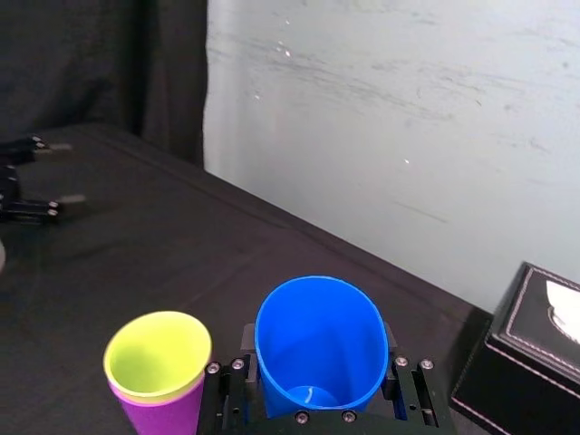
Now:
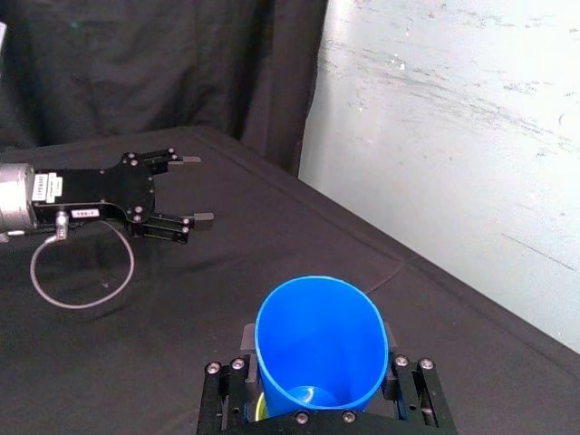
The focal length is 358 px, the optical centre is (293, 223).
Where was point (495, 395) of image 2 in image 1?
hidden
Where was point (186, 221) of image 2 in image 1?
[54, 204]
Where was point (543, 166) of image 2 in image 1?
[411, 134]
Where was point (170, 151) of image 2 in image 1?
[35, 140]
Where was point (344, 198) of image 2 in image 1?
[254, 185]
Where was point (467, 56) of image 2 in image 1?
[339, 41]
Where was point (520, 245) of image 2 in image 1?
[404, 207]
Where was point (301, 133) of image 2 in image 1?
[201, 124]
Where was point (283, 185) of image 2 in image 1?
[179, 173]
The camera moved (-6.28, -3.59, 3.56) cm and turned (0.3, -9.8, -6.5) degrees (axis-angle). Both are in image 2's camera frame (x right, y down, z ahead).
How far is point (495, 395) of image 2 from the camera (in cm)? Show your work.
Match in image 1: hidden, so can't triangulate
Depth by eye: about 32.8 cm
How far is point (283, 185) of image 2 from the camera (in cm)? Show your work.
Match in image 1: (179, 173)
Lens distortion: small
Without the rotation = (179, 173) rotated by (-0.3, 9.8, 6.5) degrees = (249, 168)
Parallax in x = 249 - 283 = -34 px
Pixels from centre = 249 - 293 = -44 px
Depth = (focal length * move right - pixels from centre * move ahead) / parallax = (358 * (-6.28) - (-44) * 3.56) / (-34) = (-2248.24 - (-156.64)) / (-34) = -2091.6 / (-34) = 61.5 cm
